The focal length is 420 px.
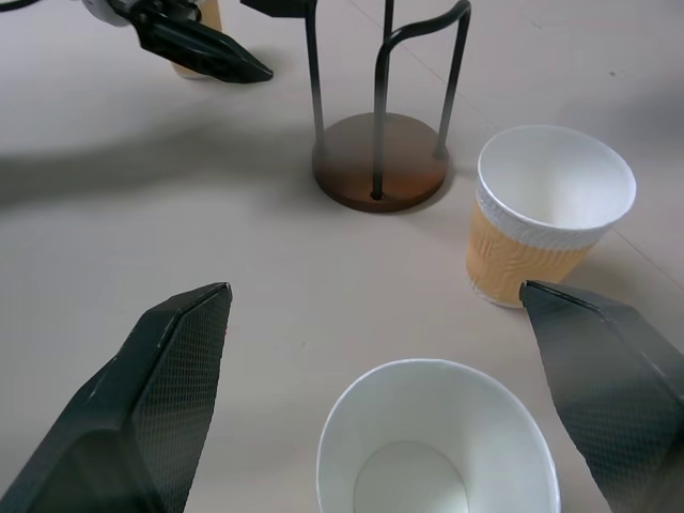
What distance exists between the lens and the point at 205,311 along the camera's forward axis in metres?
0.085

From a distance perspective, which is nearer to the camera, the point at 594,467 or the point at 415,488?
the point at 594,467

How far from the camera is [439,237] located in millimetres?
282

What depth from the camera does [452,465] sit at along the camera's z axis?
0.666 ft

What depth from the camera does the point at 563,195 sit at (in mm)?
236

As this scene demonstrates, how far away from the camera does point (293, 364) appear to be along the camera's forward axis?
23.1 cm

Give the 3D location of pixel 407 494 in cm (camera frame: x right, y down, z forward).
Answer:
(3.3, 11.2, 19.6)

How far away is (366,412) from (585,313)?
0.109m

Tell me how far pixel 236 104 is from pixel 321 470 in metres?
0.319

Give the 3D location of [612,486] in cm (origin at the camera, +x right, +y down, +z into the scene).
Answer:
(4.6, 3.9, 7.0)

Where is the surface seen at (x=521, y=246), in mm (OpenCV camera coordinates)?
(91, -5, 207)

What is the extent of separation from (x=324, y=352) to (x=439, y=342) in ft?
0.216

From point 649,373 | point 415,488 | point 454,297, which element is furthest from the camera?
point 454,297

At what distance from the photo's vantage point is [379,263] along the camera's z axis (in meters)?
0.271

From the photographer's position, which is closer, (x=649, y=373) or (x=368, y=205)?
(x=649, y=373)

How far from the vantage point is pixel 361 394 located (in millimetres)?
155

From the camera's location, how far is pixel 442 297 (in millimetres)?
256

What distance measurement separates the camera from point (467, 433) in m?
0.177

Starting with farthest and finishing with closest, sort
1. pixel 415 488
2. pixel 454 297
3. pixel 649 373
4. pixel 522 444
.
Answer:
pixel 454 297 > pixel 415 488 > pixel 522 444 > pixel 649 373

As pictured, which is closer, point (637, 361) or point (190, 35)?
point (637, 361)

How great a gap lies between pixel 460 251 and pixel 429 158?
8.3 centimetres

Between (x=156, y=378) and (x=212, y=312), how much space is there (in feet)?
0.085

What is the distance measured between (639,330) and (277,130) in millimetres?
315
